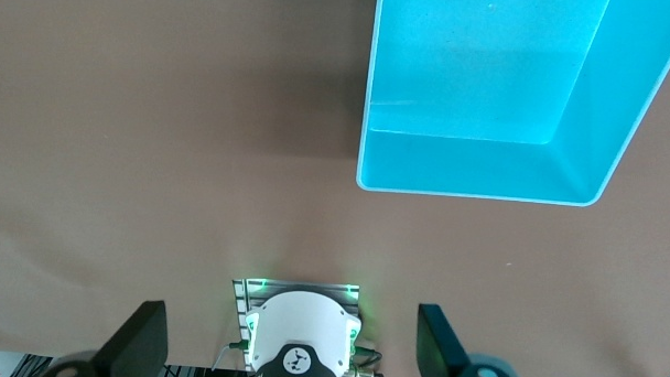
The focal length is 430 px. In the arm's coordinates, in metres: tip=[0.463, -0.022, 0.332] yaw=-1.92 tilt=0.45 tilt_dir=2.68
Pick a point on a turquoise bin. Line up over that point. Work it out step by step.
Turquoise bin: pixel (523, 31)
Going straight down, the gripper lands at: (327, 45)
Offset right in the image: about 0.198 m
Offset up in the image: about 0.019 m
Image right, in the arm's axes = (cos(yaw), sin(yaw)) = (cos(-1.92), sin(-1.92)) = (-0.342, -0.940)
Image up, in the arm's axes = (-sin(yaw), cos(yaw)) = (0.940, -0.342)
Move = offset right * image right + offset up * image up = 0.198 * (-0.342, -0.940) + 0.019 * (0.940, -0.342) = (-0.050, -0.193) m
Target = tip + move = (0.463, -0.022) + (-0.050, -0.193) = (0.413, -0.215) m
Length of the move = sqrt((-0.050)^2 + (-0.193)^2) = 0.199 m
Lined up before the move (within 0.02 m)? 0.199 >= 0.02, so no
